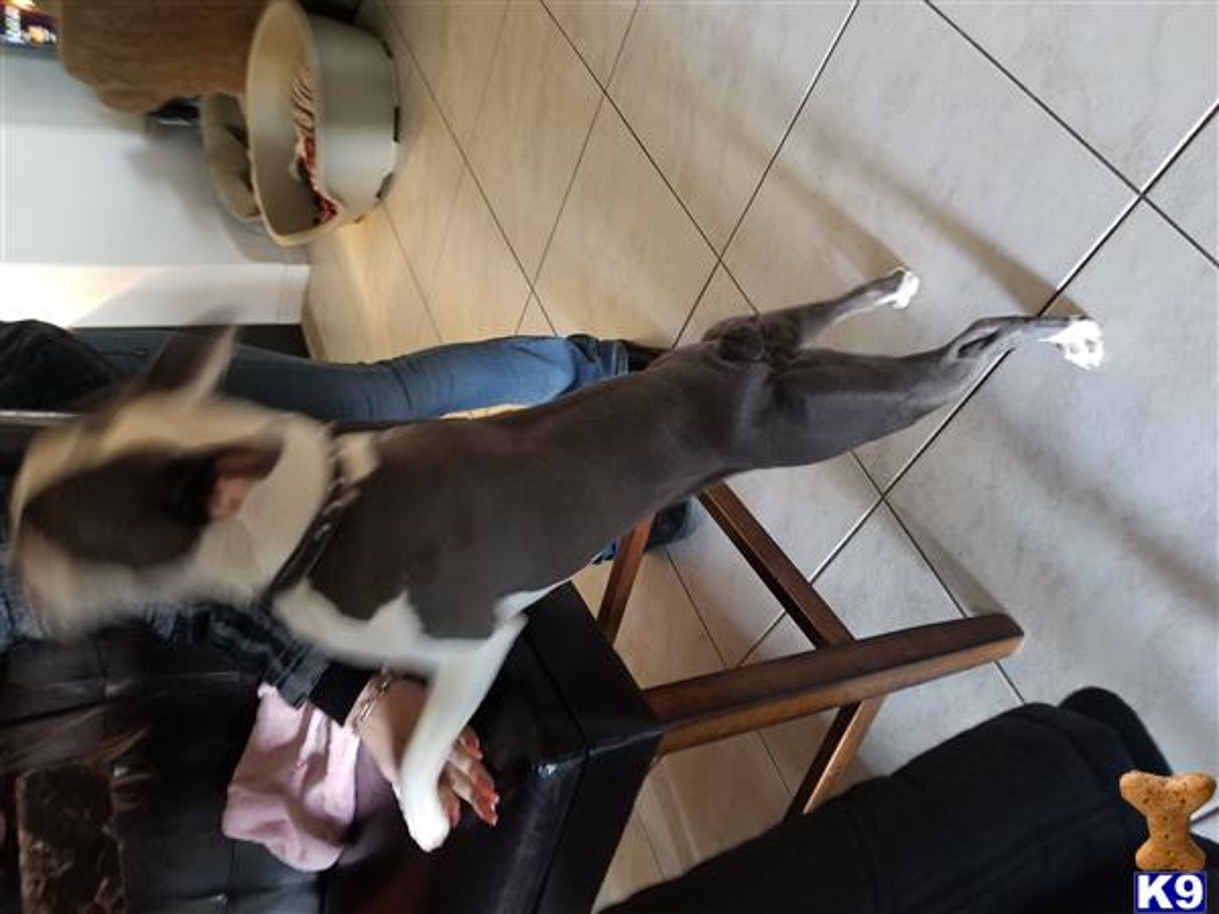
depth at the pink blanket	1.265 meters
the point at <1100, 441> z-depth	1.175 meters
straight-line distance the point at <1094, 179> to the pink blanket at <293, 785>	0.950 meters
depth to the point at <1085, 252>	1.173 meters
depth to the point at <1051, 557>	1.225 meters
the point at <1094, 179> depth from viewpoint	1.163 meters
